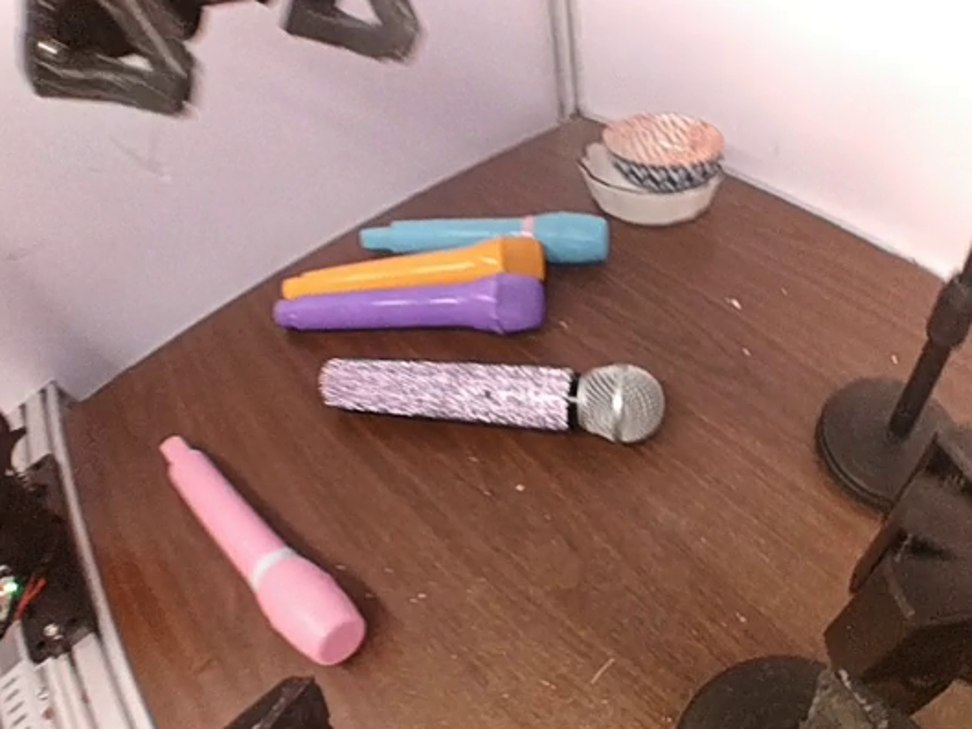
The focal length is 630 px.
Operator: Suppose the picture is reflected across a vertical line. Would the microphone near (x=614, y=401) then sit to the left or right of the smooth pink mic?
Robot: Left.
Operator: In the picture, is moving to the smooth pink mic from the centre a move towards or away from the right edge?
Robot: Away from.
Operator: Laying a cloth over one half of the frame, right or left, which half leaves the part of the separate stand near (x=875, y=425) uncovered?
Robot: Left.
